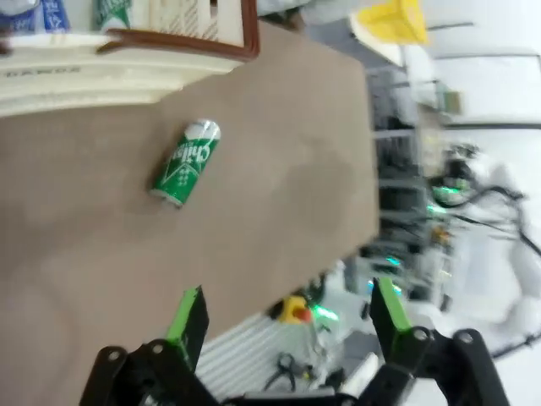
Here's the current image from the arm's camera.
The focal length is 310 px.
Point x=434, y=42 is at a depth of 278.6 cm.
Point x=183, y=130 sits 45.3 cm from the camera.
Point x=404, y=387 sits 7.0 cm from the camera.
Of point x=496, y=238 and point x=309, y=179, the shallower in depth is point x=309, y=179.
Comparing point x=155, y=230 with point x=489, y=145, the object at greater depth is point x=489, y=145.
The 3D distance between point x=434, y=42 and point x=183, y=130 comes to 353.1 cm.
